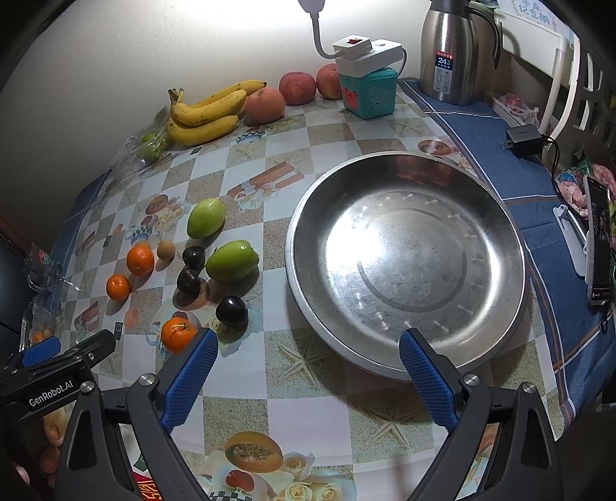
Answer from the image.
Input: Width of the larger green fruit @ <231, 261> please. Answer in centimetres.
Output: 3.6cm
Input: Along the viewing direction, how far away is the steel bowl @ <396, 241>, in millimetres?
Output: 224mm
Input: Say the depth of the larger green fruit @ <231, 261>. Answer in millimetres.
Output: 212mm
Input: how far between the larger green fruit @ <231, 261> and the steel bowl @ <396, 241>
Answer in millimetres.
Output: 161mm
